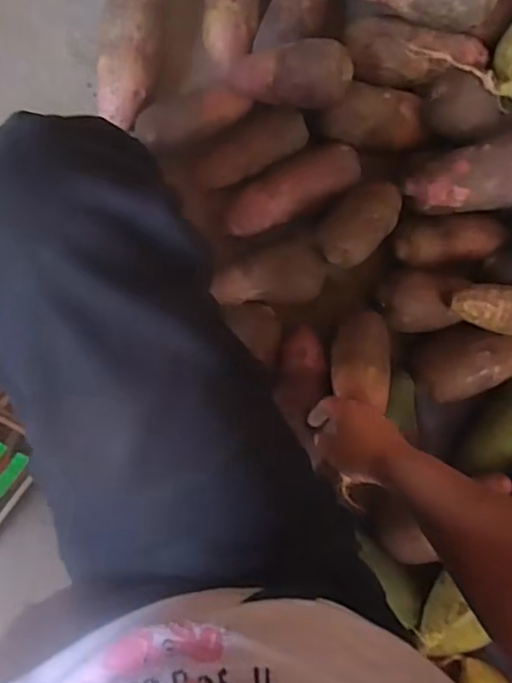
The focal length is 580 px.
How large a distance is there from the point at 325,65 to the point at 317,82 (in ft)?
0.06

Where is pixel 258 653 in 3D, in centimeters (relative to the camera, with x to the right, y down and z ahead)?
(0.0, 14.5, 28.2)

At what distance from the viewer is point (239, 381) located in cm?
32.8

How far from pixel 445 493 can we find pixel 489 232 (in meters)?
0.41

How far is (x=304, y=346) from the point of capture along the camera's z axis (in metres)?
0.70

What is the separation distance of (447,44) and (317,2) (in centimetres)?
17.0

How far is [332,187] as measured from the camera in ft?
2.25

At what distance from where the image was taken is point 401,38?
2.256ft

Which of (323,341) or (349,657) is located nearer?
(349,657)

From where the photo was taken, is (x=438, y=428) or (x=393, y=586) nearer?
(x=393, y=586)

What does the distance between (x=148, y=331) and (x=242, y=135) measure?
490 millimetres

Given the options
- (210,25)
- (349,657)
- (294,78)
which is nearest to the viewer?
(349,657)

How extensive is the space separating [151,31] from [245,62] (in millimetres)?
125

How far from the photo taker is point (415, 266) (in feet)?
2.39

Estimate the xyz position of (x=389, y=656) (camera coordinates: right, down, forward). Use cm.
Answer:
(6.6, 15.9, 31.4)

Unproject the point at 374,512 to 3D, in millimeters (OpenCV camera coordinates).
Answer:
(133, 193, 698)

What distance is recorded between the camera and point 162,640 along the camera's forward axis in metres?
0.30

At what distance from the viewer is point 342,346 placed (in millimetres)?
675

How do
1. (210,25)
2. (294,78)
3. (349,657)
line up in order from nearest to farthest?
(349,657) < (294,78) < (210,25)

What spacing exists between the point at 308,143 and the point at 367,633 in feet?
1.84

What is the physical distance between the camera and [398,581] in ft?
2.26

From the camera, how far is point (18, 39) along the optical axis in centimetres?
73.4

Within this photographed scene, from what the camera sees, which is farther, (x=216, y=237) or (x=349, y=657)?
(x=216, y=237)
